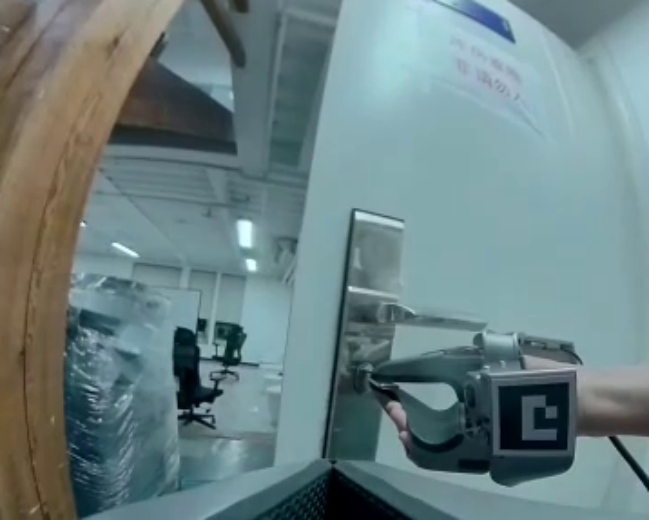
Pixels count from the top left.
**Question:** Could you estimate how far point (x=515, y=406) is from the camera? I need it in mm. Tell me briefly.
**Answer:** It's 131 mm away.

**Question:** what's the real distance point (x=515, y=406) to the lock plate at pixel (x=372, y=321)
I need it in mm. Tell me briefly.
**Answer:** roughly 181 mm

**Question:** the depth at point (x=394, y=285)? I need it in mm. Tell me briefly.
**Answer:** Somewhere near 317 mm.

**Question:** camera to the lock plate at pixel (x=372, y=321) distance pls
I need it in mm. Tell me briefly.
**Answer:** The depth is 299 mm.

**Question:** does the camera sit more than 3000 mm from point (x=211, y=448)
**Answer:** no

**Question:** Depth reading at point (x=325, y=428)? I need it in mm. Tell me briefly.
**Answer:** I'd estimate 269 mm.

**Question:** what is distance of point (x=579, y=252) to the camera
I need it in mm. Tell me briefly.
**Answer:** Point (x=579, y=252) sits about 416 mm away.

